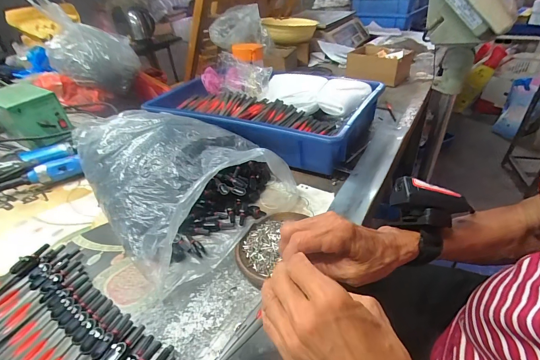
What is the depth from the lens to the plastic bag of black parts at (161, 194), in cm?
46.2
